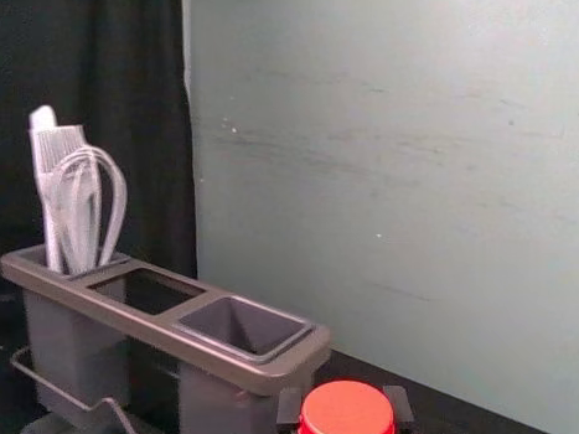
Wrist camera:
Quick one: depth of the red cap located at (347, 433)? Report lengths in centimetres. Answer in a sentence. The distance from the camera to the red cap located at (347, 433) is 12.7 centimetres.
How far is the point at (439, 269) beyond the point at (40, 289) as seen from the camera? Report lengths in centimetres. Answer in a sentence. The distance from the camera to the point at (439, 269) exceeds that to the point at (40, 289) by 45.6 centimetres.
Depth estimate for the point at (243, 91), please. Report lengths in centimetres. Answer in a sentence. The picture puts the point at (243, 91) at a depth of 92.0 centimetres.
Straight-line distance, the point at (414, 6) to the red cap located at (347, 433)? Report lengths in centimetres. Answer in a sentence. distance from the point at (414, 6) to the red cap located at (347, 433) is roughly 70.8 centimetres
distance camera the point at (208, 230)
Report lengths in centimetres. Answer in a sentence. The depth of the point at (208, 230) is 105.3 centimetres.
